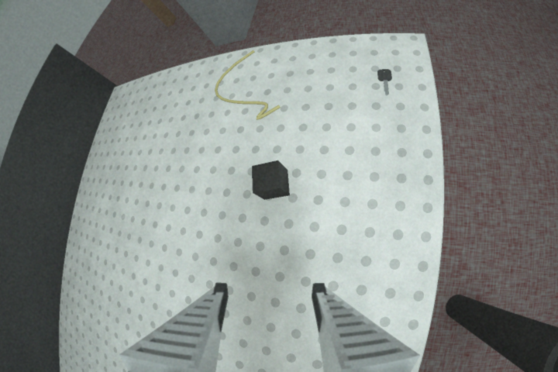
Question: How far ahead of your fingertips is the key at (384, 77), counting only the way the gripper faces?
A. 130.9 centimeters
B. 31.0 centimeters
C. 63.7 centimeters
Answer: B. 31.0 centimeters

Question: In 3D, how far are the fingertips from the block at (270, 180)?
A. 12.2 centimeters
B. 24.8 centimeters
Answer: B. 24.8 centimeters

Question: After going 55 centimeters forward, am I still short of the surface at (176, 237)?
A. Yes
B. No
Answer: B. No

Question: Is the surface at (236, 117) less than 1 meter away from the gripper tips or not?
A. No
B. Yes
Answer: B. Yes

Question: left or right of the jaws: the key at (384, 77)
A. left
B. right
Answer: B. right

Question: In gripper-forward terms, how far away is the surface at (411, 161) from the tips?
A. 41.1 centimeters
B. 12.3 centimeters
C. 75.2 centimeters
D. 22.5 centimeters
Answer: D. 22.5 centimeters

